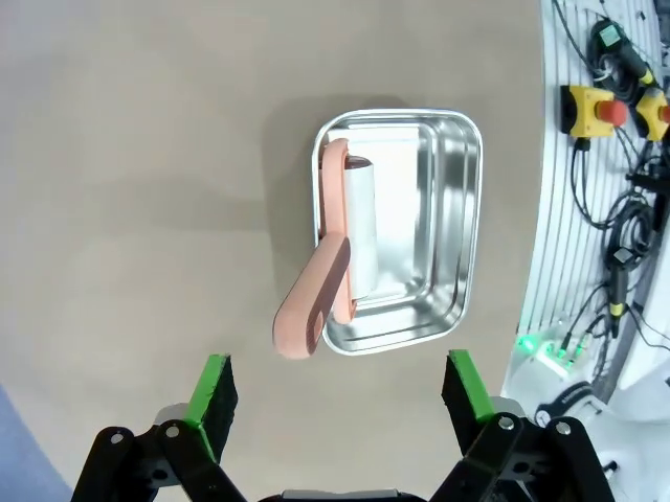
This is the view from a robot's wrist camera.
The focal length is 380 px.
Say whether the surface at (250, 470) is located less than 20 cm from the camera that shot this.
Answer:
no
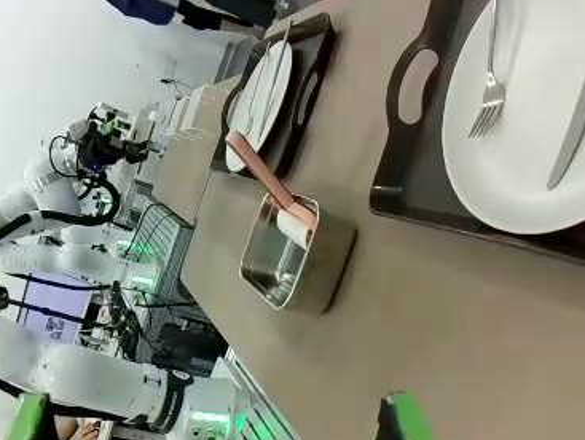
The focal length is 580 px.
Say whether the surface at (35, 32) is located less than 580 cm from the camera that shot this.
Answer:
yes
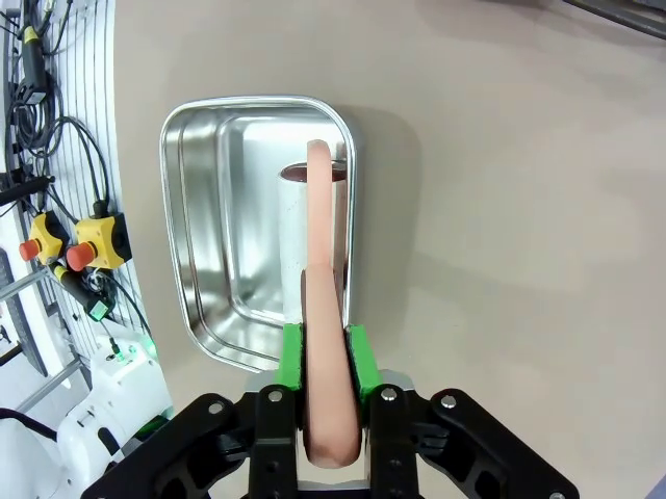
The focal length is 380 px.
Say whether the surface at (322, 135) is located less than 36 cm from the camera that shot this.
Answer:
yes
